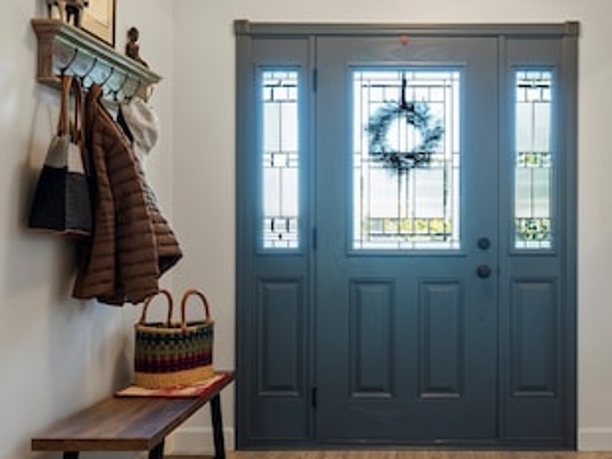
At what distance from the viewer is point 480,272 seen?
3.78 metres

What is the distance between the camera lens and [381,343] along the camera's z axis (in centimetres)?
387

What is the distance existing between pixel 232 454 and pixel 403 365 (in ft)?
3.20

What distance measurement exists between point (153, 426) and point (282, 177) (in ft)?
5.56

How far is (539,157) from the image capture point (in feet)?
12.3

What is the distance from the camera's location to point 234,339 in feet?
13.0

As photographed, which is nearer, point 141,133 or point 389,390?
point 141,133

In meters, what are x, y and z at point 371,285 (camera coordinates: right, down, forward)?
(0.35, 0.30, 3.88)

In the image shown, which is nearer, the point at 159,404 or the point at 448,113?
the point at 159,404

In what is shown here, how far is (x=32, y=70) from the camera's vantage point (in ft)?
8.54

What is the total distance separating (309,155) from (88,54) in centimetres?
137

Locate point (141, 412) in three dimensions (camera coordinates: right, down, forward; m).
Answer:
(-0.58, 0.66, 2.81)

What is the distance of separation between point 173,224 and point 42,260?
137cm

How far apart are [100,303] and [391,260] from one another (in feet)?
4.82

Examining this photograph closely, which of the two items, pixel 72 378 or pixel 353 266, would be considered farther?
pixel 353 266

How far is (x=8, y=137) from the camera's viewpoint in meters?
2.46

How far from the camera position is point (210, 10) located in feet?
13.0

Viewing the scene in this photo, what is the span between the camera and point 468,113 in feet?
12.4

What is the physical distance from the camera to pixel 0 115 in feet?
7.93

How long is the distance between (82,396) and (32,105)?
111cm

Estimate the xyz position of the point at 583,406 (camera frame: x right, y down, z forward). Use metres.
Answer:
(1.45, 0.93, 3.73)
